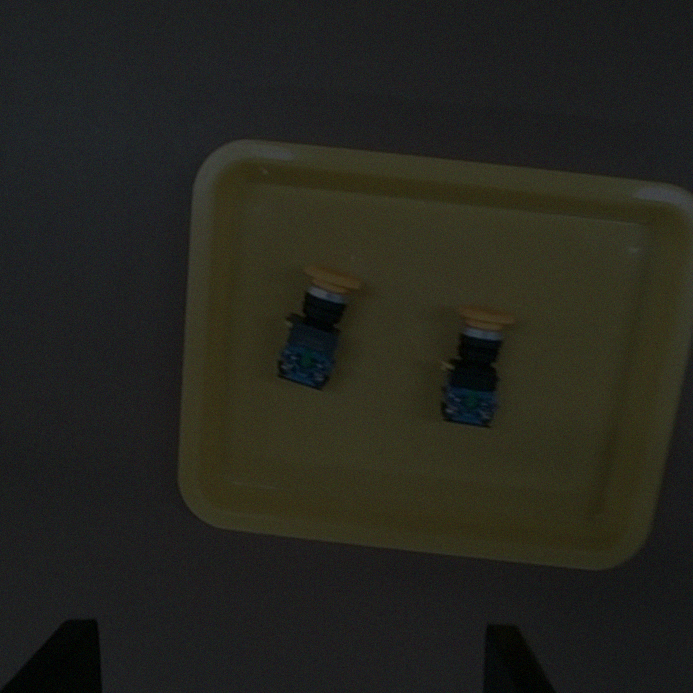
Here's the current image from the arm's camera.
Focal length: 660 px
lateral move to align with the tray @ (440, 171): Right by 0.075 metres
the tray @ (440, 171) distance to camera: 0.418 metres
